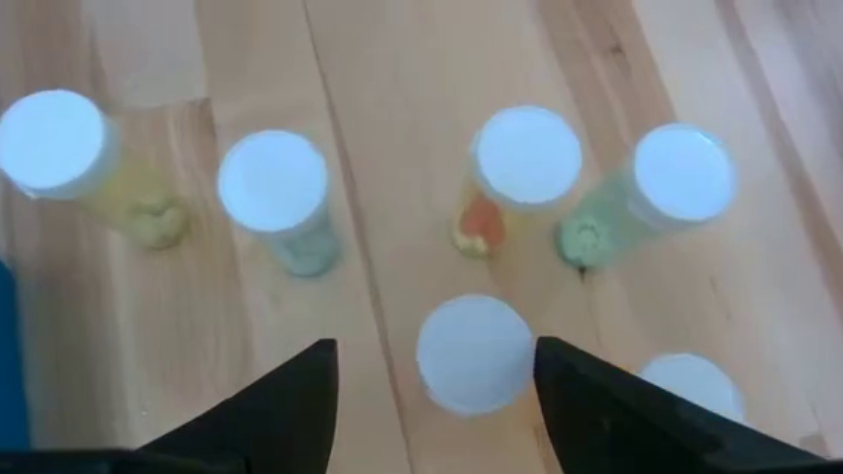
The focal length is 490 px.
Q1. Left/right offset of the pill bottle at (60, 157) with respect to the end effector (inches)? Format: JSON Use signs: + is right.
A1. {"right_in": -3.7}

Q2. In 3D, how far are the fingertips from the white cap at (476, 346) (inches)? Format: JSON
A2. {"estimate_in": 0.3}

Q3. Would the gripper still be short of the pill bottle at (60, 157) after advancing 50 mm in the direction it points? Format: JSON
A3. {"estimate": false}

